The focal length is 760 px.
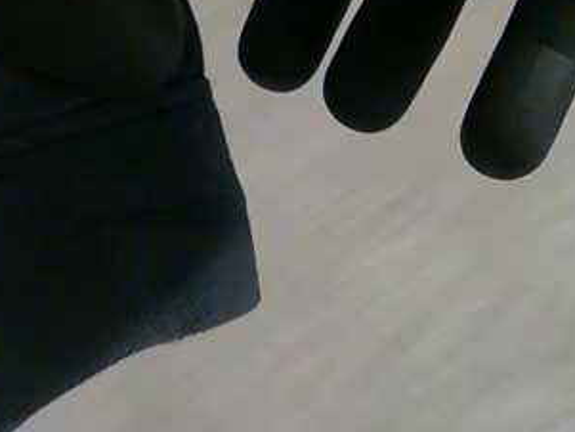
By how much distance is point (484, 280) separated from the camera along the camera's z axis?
1.722 ft

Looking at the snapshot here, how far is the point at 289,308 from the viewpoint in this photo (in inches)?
20.63

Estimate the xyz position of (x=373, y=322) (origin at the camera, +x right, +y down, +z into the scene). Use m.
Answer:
(0.059, 0.072, 0.525)

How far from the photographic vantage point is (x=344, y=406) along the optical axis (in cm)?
52.9

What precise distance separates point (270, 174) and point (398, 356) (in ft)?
0.499

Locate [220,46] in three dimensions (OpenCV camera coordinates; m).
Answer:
(-0.046, -0.118, 0.515)

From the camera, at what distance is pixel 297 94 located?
20.28 inches

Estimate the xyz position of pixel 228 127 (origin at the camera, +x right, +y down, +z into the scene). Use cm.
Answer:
(-4.1, -6.2, 51.7)

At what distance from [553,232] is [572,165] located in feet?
0.157

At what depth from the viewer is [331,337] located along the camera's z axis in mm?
526

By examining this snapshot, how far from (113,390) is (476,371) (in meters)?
0.249

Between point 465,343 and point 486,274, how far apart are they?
0.162ft

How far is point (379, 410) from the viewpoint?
52.9 cm

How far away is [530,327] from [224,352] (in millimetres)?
211

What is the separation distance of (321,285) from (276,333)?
0.045 meters

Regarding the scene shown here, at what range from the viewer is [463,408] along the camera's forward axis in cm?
53.0

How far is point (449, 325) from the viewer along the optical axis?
1.727 feet

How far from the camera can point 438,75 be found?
0.513 m
